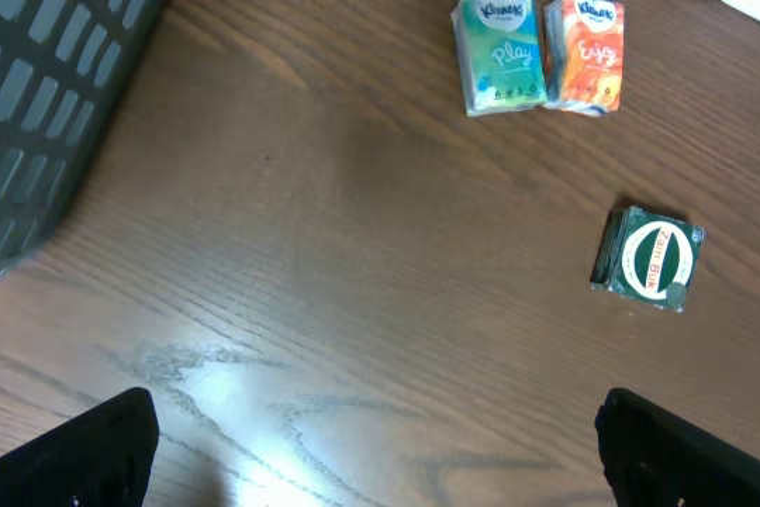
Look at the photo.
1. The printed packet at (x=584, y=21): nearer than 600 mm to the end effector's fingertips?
yes
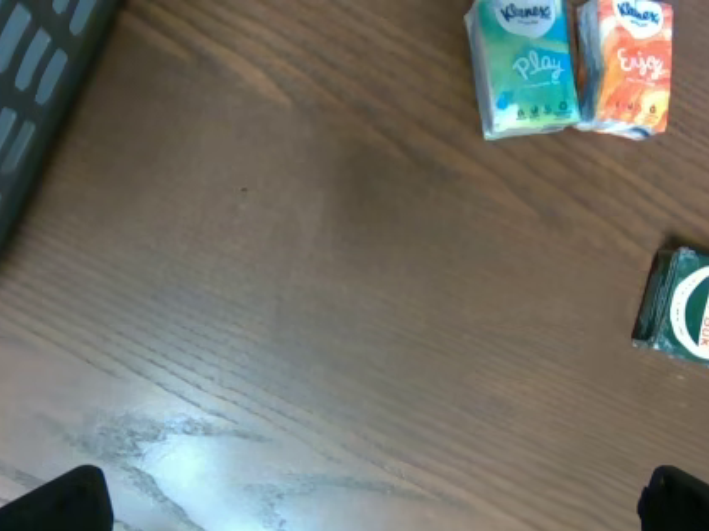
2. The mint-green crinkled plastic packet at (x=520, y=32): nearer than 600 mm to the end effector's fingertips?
yes
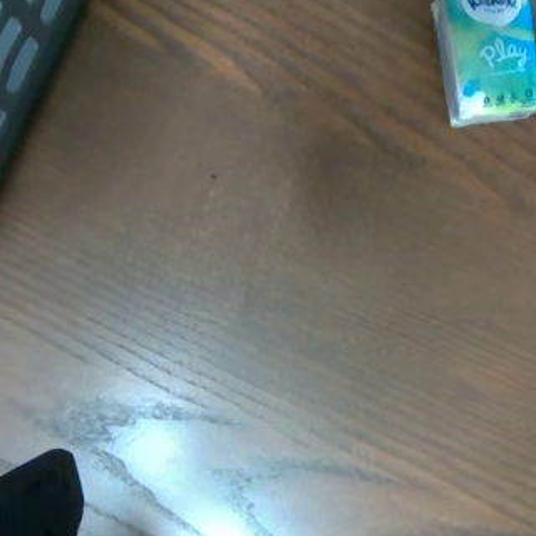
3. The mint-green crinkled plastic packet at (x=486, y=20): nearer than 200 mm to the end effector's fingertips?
no
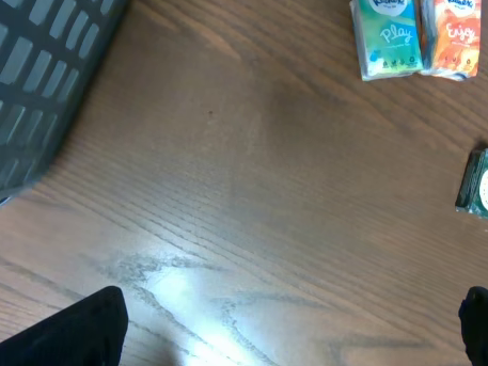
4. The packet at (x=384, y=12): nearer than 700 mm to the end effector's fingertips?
yes
